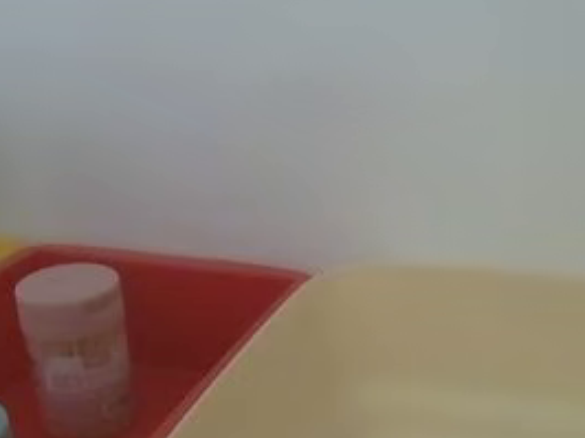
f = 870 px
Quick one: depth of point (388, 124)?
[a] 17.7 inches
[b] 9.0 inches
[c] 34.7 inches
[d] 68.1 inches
[a] 17.7 inches
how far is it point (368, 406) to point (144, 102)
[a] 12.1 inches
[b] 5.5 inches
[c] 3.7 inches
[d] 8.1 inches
[d] 8.1 inches
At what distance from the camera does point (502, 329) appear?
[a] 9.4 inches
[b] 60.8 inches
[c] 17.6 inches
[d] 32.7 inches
[c] 17.6 inches
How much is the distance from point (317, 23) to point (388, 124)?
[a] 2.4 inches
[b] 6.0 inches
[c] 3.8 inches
[a] 2.4 inches
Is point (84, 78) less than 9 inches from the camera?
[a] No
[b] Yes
[a] No
